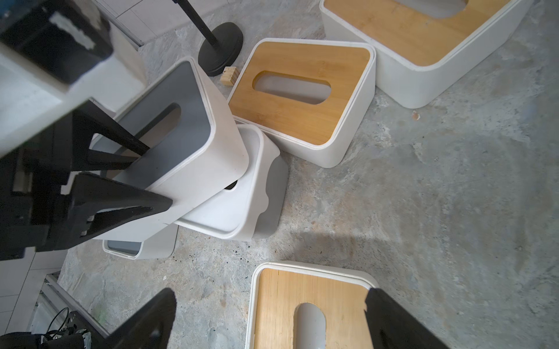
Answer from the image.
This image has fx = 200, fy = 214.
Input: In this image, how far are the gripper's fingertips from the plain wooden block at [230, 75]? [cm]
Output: 39.2
